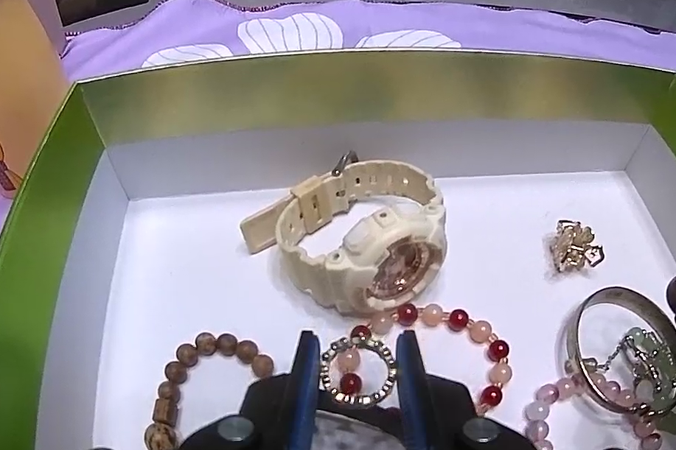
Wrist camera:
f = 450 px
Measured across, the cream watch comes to 6 centimetres.
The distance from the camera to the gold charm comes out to 18 centimetres.
